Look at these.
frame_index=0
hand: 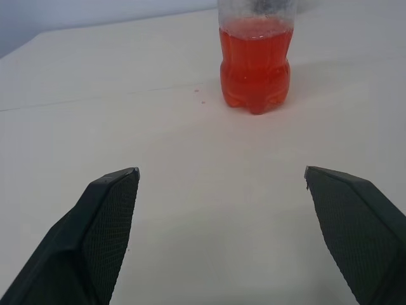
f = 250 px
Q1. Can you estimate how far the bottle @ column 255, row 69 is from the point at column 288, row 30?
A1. 3.9 cm

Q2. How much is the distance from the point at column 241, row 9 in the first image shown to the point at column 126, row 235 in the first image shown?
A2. 17.9 cm

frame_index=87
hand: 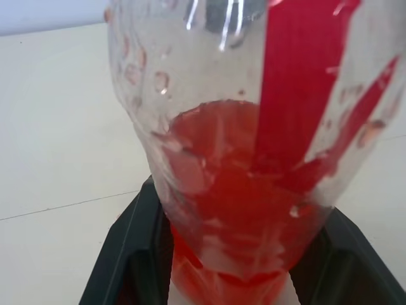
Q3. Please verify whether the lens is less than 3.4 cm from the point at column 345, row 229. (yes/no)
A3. no

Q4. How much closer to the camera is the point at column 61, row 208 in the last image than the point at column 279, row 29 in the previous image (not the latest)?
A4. 3.1 cm

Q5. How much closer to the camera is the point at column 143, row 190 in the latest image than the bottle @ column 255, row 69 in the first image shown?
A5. 13.0 cm

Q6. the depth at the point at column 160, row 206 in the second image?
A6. 6.9 cm

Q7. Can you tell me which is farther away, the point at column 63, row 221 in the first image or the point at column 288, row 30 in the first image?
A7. the point at column 288, row 30 in the first image

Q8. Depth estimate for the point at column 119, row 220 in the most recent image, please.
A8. 6.7 cm

